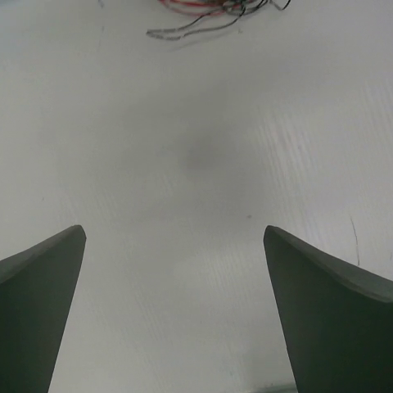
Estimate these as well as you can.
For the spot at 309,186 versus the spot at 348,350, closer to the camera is the spot at 348,350.
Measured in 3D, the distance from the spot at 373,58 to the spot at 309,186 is 12 cm.
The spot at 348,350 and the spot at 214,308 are 27 cm apart.
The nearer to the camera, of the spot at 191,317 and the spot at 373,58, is the spot at 373,58.
